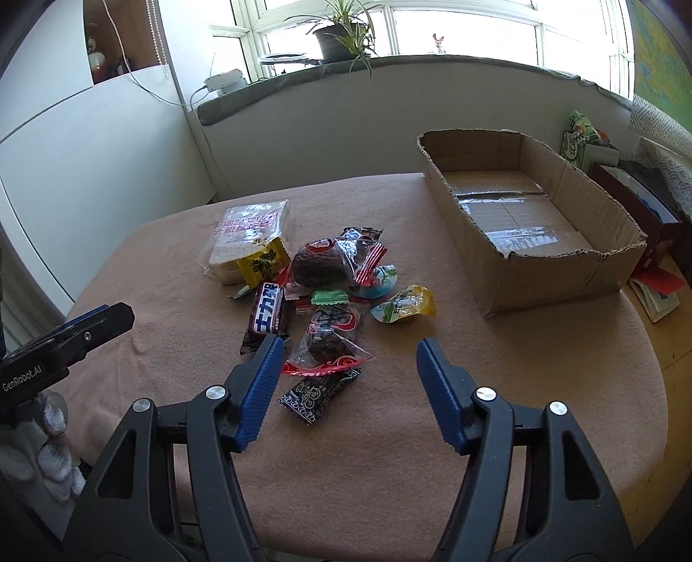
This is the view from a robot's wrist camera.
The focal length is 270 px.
For my lab report, what is the width of the yellow packet at (265, 264)? Tell me briefly. Answer: Somewhere near 2.8 centimetres.
What's the depth to the yellow packet at (265, 264)? Tell me briefly. Answer: Roughly 22.2 centimetres from the viewpoint.
Quick check: how far is the cardboard box at (536, 234) from the yellow packet at (265, 264)? Tell me briefly. Answer: 26.5 centimetres
Can you tell how far the cardboard box at (536, 234) is from the camera? Answer in a sentence. Answer: The depth is 22.0 centimetres.
